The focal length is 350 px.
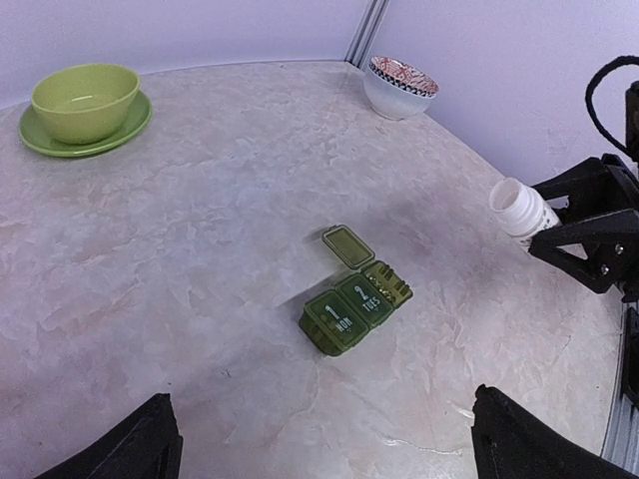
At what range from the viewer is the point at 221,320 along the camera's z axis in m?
0.223

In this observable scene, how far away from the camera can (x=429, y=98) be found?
0.483 meters

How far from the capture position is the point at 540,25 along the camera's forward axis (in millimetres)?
458

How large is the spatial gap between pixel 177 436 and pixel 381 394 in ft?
0.526

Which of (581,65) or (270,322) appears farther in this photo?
(581,65)

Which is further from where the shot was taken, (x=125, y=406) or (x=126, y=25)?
(x=126, y=25)

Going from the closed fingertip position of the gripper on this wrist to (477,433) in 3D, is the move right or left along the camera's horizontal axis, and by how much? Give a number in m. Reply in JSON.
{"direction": "right", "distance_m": 0.047}

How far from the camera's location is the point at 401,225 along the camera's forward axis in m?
0.355

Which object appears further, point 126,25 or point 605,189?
point 126,25

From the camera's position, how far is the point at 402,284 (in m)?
0.268

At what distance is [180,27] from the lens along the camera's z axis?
0.426m

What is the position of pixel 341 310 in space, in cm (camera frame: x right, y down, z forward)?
(1.4, 4.7, 22.9)

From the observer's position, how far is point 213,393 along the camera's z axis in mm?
189

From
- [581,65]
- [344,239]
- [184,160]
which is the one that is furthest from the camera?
[581,65]

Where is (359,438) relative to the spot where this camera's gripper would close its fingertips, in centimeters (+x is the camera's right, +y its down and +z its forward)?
(2.3, 7.4, 10.2)

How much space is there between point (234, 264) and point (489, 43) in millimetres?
614

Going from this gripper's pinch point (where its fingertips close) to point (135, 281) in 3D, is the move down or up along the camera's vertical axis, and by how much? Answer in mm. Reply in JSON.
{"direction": "up", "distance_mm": 22}

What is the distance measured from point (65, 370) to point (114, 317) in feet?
0.160

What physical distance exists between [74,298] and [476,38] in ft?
2.374

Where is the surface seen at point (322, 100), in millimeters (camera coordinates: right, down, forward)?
(3, -211, 505)

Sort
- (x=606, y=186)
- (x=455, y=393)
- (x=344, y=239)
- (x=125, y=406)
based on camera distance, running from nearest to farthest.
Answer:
(x=125, y=406)
(x=606, y=186)
(x=455, y=393)
(x=344, y=239)

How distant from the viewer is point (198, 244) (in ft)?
0.848

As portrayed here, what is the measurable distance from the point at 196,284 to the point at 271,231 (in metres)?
0.083

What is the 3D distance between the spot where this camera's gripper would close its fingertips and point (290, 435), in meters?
0.114

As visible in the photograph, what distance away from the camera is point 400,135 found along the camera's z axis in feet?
1.660

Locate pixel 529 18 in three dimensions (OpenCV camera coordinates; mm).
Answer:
(373, -396, 465)

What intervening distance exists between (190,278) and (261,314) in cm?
5.6
